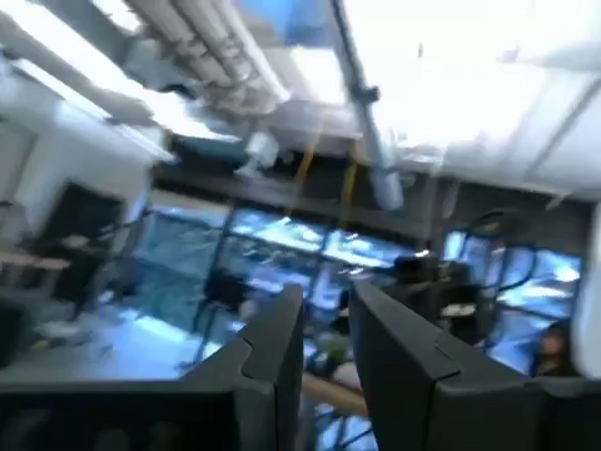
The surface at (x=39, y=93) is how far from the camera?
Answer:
It's about 3.99m away.
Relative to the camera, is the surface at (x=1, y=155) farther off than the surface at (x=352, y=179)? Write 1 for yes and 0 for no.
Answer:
0
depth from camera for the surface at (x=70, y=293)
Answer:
4.07m.
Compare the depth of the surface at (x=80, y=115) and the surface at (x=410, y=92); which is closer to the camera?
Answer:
Closer: the surface at (x=410, y=92)
